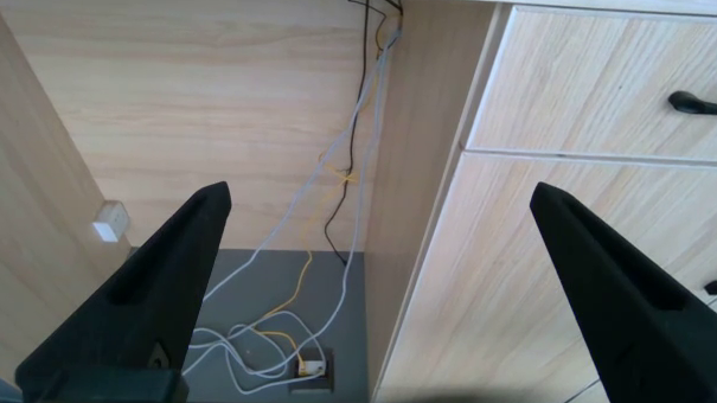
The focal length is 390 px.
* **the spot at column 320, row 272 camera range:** 1.255 metres
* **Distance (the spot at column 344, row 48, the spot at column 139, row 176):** 0.674 metres
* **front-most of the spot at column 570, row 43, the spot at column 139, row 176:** the spot at column 570, row 43
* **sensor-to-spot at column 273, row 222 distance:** 1.222 metres
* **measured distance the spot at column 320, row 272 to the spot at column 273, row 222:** 0.216 metres
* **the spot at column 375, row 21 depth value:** 0.795 metres
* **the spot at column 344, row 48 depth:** 0.843 metres
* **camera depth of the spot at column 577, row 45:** 0.264 metres
